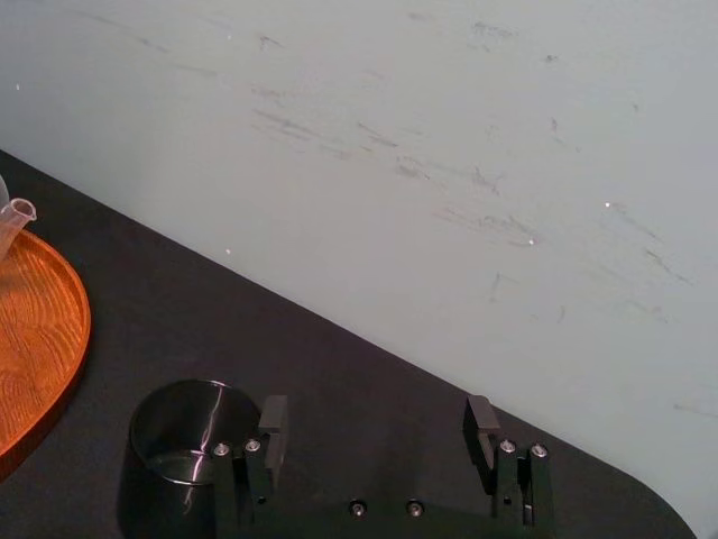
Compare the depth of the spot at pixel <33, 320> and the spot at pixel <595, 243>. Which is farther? the spot at pixel <595, 243>
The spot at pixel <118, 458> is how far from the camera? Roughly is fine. around 252mm
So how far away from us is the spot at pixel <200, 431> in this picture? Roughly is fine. around 261mm
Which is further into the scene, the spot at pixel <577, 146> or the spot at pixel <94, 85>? the spot at pixel <94, 85>
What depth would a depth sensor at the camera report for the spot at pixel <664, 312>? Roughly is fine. around 368mm
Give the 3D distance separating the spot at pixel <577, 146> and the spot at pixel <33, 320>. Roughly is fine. around 424mm
